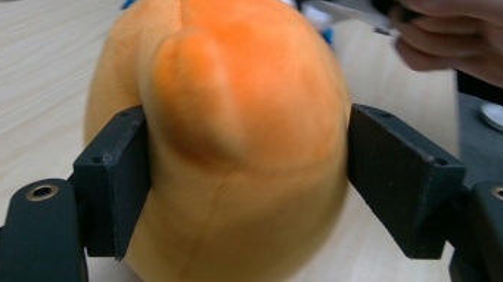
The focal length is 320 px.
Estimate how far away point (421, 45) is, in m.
0.19
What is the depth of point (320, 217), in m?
0.09
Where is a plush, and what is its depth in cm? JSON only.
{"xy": [217, 56], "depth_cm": 7.7}
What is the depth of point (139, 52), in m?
0.09
